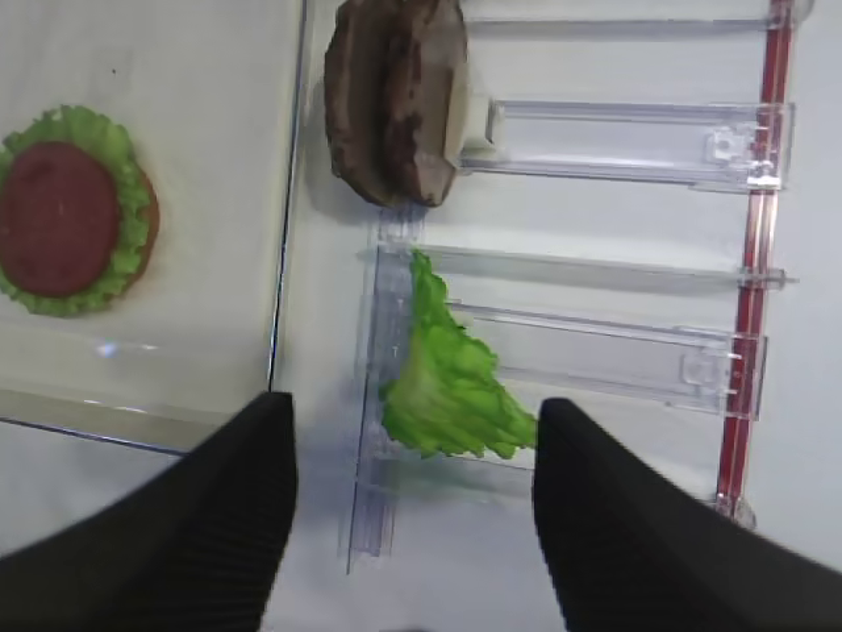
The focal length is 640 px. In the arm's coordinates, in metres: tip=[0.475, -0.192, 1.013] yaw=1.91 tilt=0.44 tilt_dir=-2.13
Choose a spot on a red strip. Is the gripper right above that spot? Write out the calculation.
Red strip: pixel (746, 365)
Going straight down, the gripper lands at: (536, 332)
Offset right in the picture ~ 0.094 m
Offset up in the picture ~ -0.012 m
Picture right, in the arm's axes = (cos(yaw), sin(yaw)) = (cos(1.91), sin(1.91)) = (-0.333, 0.943)
Picture up, in the arm's axes = (-sin(yaw), cos(yaw)) = (-0.943, -0.333)
Move = offset right * picture right + offset up * picture up = 0.094 * (-0.333, 0.943) + (-0.012) * (-0.943, -0.333) = (-0.020, 0.093) m
New position = tip + move = (0.475, -0.192) + (-0.020, 0.093) = (0.455, -0.099) m
Length of the move = sqrt((-0.020)**2 + 0.093**2) = 0.095 m
Lined up (within 0.02 m)? 0.095 >= 0.02, so no
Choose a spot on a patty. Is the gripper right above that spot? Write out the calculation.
Patty: pixel (59, 207)
Going straight down, the gripper lands at: (536, 332)
Offset right in the picture ~ -0.246 m
Offset up in the picture ~ 0.062 m
Picture right, in the arm's axes = (cos(yaw), sin(yaw)) = (cos(1.91), sin(1.91)) = (-0.333, 0.943)
Picture up, in the arm's axes = (-sin(yaw), cos(yaw)) = (-0.943, -0.333)
Move = offset right * picture right + offset up * picture up = -0.246 * (-0.333, 0.943) + 0.062 * (-0.943, -0.333) = (0.023, -0.253) m
New position = tip + move = (0.475, -0.192) + (0.023, -0.253) = (0.498, -0.445) m
Length of the move = sqrt(0.023**2 + (-0.253)**2) = 0.254 m
Lined up (within 0.02 m)? 0.254 >= 0.02, so no
